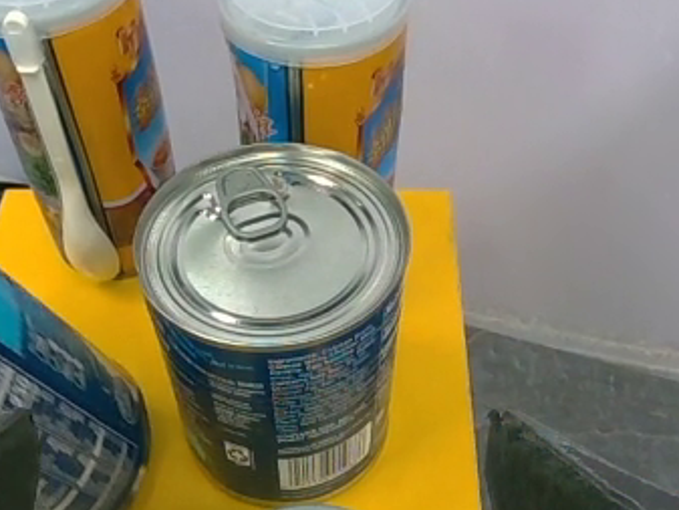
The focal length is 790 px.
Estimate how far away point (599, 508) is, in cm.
9.9
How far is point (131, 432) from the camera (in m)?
0.274
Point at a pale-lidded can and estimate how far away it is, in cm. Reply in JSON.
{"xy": [275, 244], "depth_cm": 24.8}
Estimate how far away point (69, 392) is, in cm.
23.1
